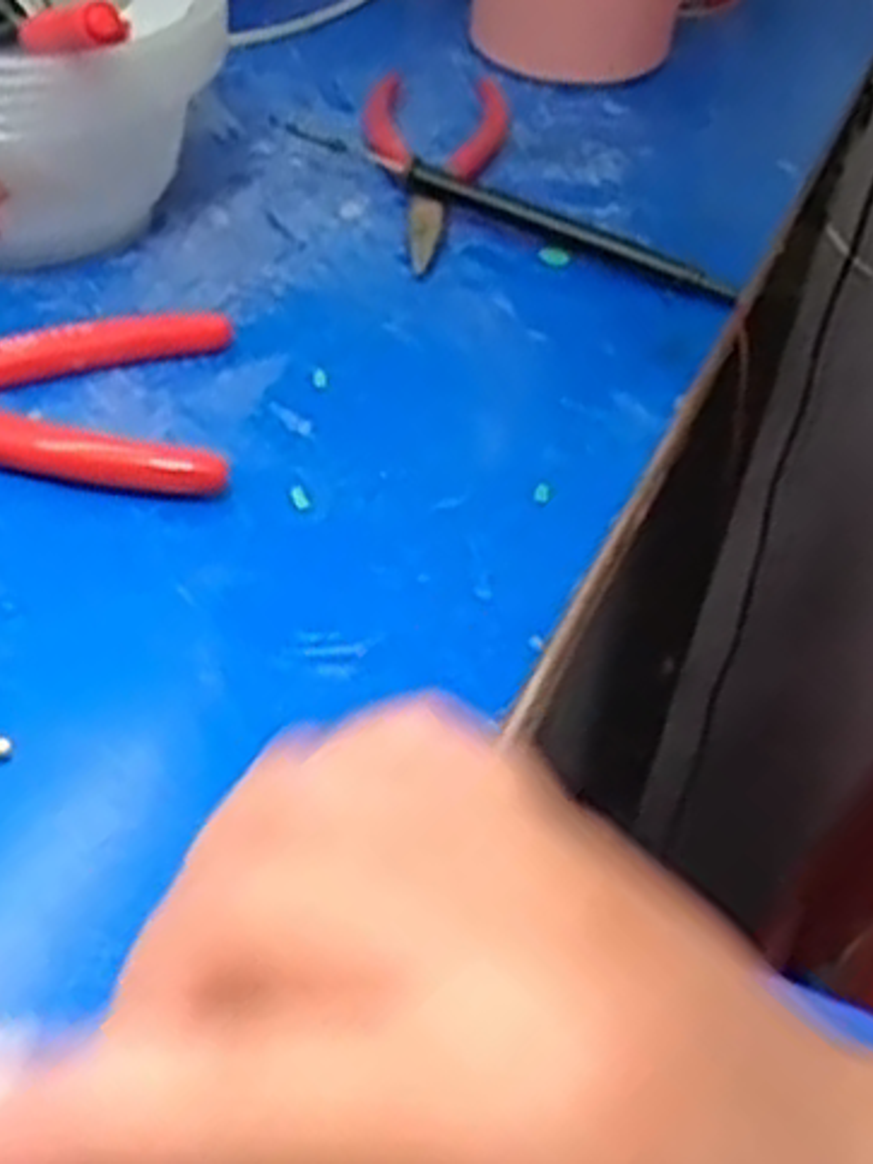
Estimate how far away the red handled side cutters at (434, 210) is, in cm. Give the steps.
Opposite edges: (491, 76), (416, 277)
Physical span ≈ 7.3 cm
Span in pixels = √((491 − 416)² + (277 − 76)²) = 215 px
Focal length ≈ 1530 px
Depth = focal length × physical span ÷ span in pixels = 1530 × 7.3 ÷ 215 = 51.9 cm
